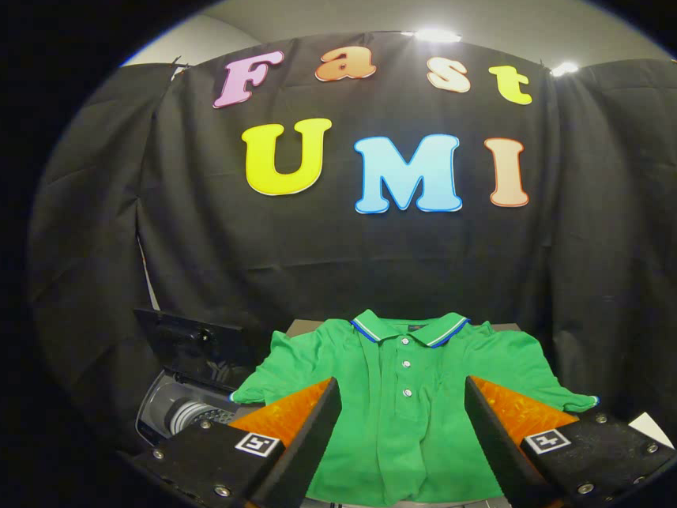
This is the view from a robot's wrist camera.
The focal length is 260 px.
depth check: the spot at pixel (281, 188) vs the green polo shirt @ (404, 406), which is farther
Comparing the spot at pixel (281, 188) with the green polo shirt @ (404, 406), the object at greater depth is the spot at pixel (281, 188).
is the spot at pixel (385, 402) behind the spot at pixel (302, 344) depth-wise
no
What's the range from the camera to the spot at pixel (248, 439)?
The spot at pixel (248, 439) is at a depth of 68 millimeters.
What is the distance between the camera and the spot at pixel (331, 109)?
The estimated depth of the spot at pixel (331, 109) from the camera is 792 millimeters.
Let me know the depth of the spot at pixel (364, 347).
The spot at pixel (364, 347) is at a depth of 314 millimeters.
What is the distance between the camera and the spot at pixel (465, 354)?
From the viewpoint of this photo, the spot at pixel (465, 354) is 271 millimeters away.
How far from the spot at pixel (302, 344) is the green polo shirt @ (404, 406)?
The estimated distance from the spot at pixel (302, 344) to the green polo shirt @ (404, 406) is 169 millimeters.
